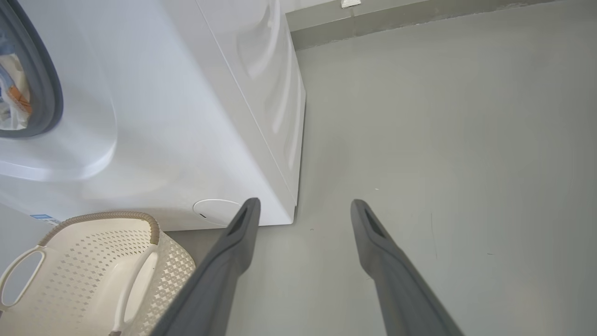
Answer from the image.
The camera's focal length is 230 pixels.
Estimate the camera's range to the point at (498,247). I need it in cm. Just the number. 31.6
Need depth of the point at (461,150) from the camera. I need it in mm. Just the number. 423
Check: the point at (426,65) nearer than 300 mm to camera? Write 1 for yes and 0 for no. 0
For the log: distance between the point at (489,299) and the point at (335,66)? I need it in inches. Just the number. 25.9
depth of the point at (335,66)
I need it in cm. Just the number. 71.0
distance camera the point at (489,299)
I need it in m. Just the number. 0.283
